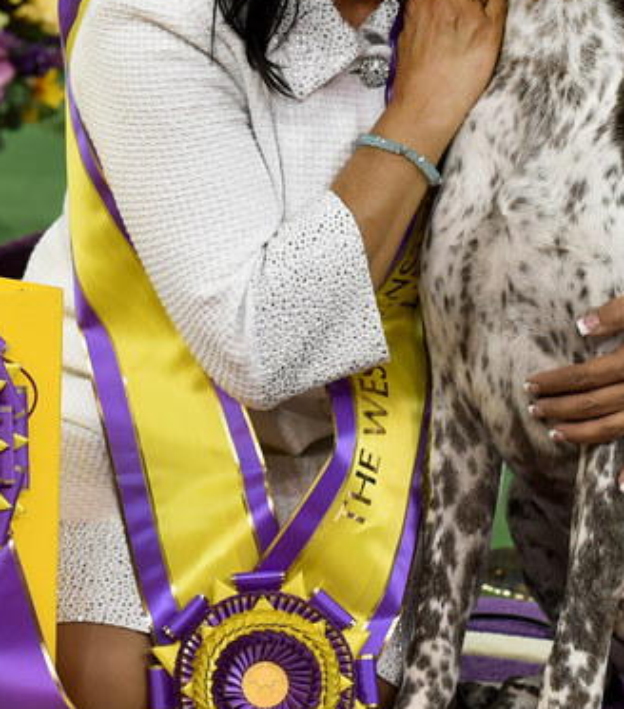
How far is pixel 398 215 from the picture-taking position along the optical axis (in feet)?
7.19

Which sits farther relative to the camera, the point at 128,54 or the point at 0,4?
the point at 0,4

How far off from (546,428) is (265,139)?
49 cm

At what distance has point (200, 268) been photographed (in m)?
2.18

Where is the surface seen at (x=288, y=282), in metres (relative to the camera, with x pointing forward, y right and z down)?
(2.15, -0.03, -0.08)

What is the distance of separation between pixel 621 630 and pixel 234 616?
1.83 feet

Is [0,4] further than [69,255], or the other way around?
[0,4]

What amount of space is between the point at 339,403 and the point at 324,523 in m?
0.16

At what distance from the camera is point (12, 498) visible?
6.77 ft

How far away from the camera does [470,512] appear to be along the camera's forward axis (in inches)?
92.6

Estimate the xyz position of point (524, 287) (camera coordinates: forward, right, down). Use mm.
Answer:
(2200, 251, -79)

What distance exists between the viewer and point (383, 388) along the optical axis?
94.2 inches

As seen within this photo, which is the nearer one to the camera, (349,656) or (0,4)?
(349,656)

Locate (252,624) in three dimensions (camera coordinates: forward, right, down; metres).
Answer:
(2.24, -0.07, 0.32)

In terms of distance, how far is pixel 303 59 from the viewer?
229 centimetres

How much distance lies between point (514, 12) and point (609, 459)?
55cm

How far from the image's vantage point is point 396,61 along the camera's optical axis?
2313 mm

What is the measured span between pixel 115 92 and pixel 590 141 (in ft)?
1.86

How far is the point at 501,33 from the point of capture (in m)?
2.25

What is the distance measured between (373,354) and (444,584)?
325 mm

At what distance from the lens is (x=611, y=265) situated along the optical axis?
7.10 ft
